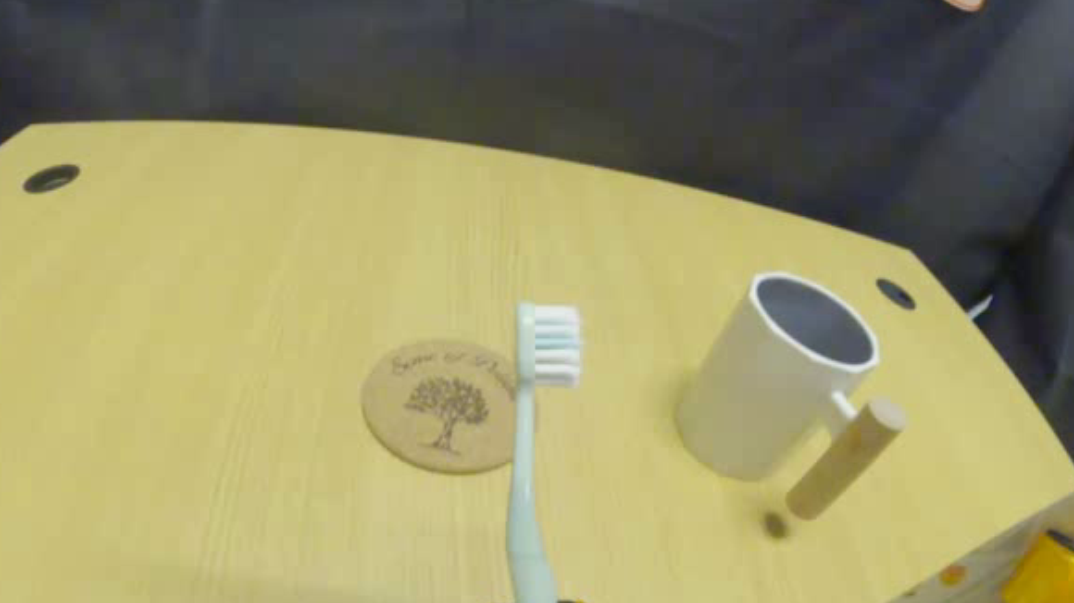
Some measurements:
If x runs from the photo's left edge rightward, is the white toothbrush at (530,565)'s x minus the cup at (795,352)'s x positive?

no

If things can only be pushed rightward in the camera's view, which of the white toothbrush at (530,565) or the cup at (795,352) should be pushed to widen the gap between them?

the cup

